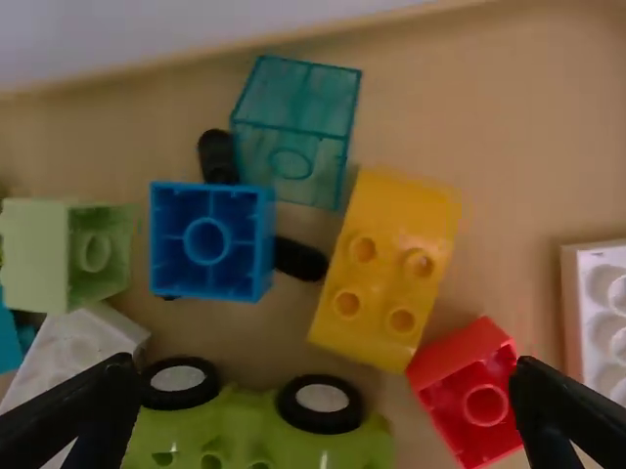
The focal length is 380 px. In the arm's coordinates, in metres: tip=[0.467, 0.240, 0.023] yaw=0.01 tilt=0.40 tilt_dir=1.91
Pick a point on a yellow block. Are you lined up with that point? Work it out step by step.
Yellow block: pixel (388, 269)
Where the gripper would land: (332, 345)
Error right in the image ≈ 0.016 m
Error up in the image ≈ 0.024 m
Image right, in the arm's axes = (cos(yaw), sin(yaw)) = (cos(0.01), sin(0.01)) = (1.000, 0.010)
Image up, in the arm's axes = (-sin(yaw), cos(yaw)) = (-0.010, 1.000)
Move = error right * image right + error up * image up = 0.016 * (1.000, 0.010) + 0.024 * (-0.010, 1.000) = (0.016, 0.024) m
Goal = tip + move = (0.467, 0.240) + (0.016, 0.024) = (0.483, 0.264) m
Distance to move = sqrt(0.016^2 + 0.024^2) = 0.029 m
Lined up (within 0.02 m)? 0.029 >= 0.02, so no
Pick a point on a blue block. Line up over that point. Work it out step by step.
Blue block: pixel (212, 241)
Where the gripper would land: (332, 345)
Error right in the image ≈ -0.035 m
Error up in the image ≈ 0.032 m
Image right, in the arm's axes = (cos(yaw), sin(yaw)) = (cos(0.01), sin(0.01)) = (1.000, 0.010)
Image up, in the arm's axes = (-sin(yaw), cos(yaw)) = (-0.010, 1.000)
Move = error right * image right + error up * image up = -0.035 * (1.000, 0.010) + 0.032 * (-0.010, 1.000) = (-0.035, 0.032) m
Goal = tip + move = (0.467, 0.240) + (-0.035, 0.032) = (0.432, 0.272) m
Distance to move = sqrt((-0.035)^2 + 0.032^2) = 0.047 m
Lined up to begin with (within 0.02 m)? 0.047 >= 0.02, so no
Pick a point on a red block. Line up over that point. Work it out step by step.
Red block: pixel (469, 392)
Where the gripper would land: (332, 345)
Error right in the image ≈ 0.040 m
Error up in the image ≈ -0.011 m
Image right, in the arm's axes = (cos(yaw), sin(yaw)) = (cos(0.01), sin(0.01)) = (1.000, 0.010)
Image up, in the arm's axes = (-sin(yaw), cos(yaw)) = (-0.010, 1.000)
Move = error right * image right + error up * image up = 0.040 * (1.000, 0.010) + (-0.011) * (-0.010, 1.000) = (0.040, -0.011) m
Goal = tip + move = (0.467, 0.240) + (0.040, -0.011) = (0.507, 0.229) m
Distance to move = sqrt(0.040^2 + (-0.011)^2) = 0.041 m
Lined up to begin with (within 0.02 m)? 0.041 >= 0.02, so no
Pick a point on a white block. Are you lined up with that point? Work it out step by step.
White block: pixel (599, 313)
Where the gripper would land: (332, 345)
Error right in the image ≈ 0.081 m
Error up in the image ≈ 0.009 m
Image right, in the arm's axes = (cos(yaw), sin(yaw)) = (cos(0.01), sin(0.01)) = (1.000, 0.010)
Image up, in the arm's axes = (-sin(yaw), cos(yaw)) = (-0.010, 1.000)
Move = error right * image right + error up * image up = 0.081 * (1.000, 0.010) + 0.009 * (-0.010, 1.000) = (0.081, 0.010) m
Goal = tip + move = (0.467, 0.240) + (0.081, 0.010) = (0.548, 0.250) m
Distance to move = sqrt(0.081^2 + 0.010^2) = 0.082 m
Lined up (within 0.02 m)? 0.082 >= 0.02, so no
